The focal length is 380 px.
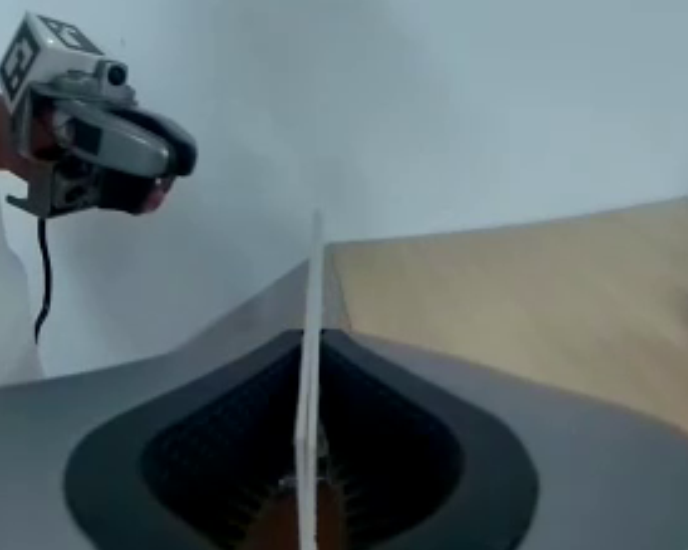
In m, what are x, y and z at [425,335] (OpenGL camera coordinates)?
(0.111, -0.085, -0.541)

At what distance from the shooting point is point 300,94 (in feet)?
1.925

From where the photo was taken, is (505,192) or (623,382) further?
(505,192)

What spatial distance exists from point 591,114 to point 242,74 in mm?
725

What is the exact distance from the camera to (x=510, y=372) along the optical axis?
471 millimetres

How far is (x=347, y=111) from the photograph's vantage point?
615 millimetres

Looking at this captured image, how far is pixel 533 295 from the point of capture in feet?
1.946

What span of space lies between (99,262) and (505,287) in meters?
0.769

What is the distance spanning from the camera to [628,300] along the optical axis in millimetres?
557

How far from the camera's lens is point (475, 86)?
24.53 inches

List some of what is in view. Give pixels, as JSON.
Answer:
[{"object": "card", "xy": [312, 398]}]

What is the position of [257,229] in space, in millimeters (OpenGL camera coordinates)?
(-165, 82, -714)

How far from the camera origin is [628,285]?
0.587 m

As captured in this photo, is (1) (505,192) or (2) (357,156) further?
(1) (505,192)

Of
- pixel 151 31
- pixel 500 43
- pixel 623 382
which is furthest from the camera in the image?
pixel 500 43

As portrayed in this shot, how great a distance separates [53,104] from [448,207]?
0.678 meters

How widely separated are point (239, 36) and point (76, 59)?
0.344m

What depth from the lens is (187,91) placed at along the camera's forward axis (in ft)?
1.823
